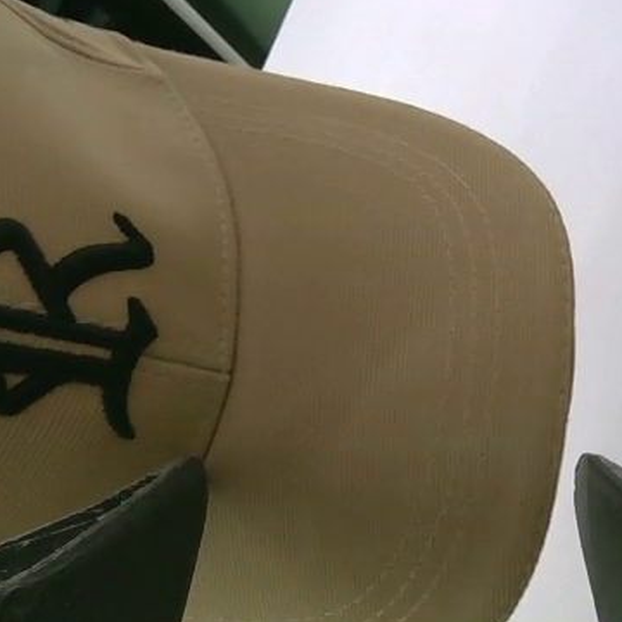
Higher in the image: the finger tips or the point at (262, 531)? the finger tips
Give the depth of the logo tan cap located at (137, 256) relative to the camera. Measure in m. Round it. 0.14 m
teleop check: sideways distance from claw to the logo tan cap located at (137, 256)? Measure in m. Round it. 0.05 m to the left
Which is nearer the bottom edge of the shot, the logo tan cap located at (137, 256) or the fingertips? the fingertips
